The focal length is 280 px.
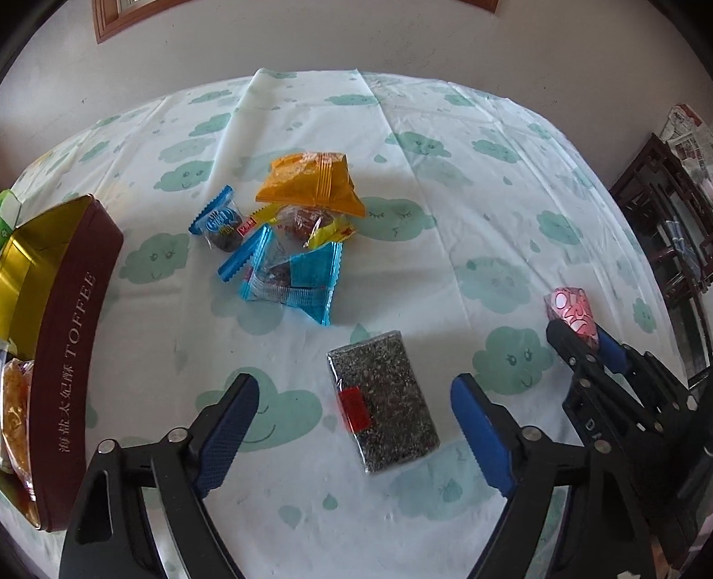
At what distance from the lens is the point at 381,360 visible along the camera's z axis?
118 millimetres

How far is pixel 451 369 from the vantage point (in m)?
0.146

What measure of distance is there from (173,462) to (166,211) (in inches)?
7.91

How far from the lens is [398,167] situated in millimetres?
226

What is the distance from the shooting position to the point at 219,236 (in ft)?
0.496

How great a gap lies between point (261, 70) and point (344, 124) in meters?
0.230

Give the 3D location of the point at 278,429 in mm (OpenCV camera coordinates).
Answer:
(-39, 69, 123)

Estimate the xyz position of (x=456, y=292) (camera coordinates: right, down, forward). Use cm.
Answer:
(6.4, 0.2, 17.1)

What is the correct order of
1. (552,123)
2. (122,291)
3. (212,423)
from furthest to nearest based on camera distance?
(552,123) → (122,291) → (212,423)

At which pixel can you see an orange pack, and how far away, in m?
[312,184], 0.159 m

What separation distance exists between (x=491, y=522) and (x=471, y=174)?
0.279 meters

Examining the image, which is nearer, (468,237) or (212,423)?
(212,423)

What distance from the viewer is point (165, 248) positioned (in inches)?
6.56

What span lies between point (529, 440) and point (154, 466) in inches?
4.21

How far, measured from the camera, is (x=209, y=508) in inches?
3.76

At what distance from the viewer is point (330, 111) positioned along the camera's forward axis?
0.272m

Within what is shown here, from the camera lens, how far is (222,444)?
7.1 centimetres

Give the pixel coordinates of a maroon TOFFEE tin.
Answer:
(68, 348)

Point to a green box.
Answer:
(6,211)

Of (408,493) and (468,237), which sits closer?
(408,493)

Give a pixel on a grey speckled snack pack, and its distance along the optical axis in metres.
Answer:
[383, 404], 0.109 metres
